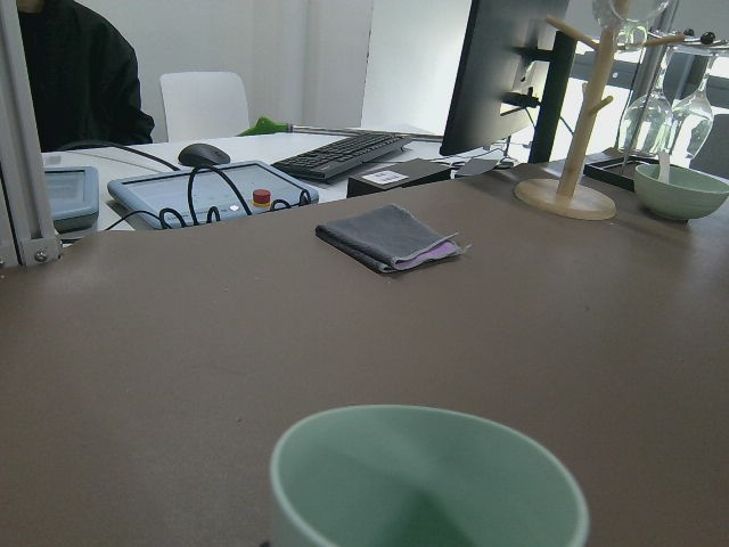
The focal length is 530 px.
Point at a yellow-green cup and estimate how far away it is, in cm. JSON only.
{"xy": [385, 475], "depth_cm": 16.0}
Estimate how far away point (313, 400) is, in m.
0.357
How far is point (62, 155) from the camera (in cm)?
102.4
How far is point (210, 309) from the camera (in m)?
0.440
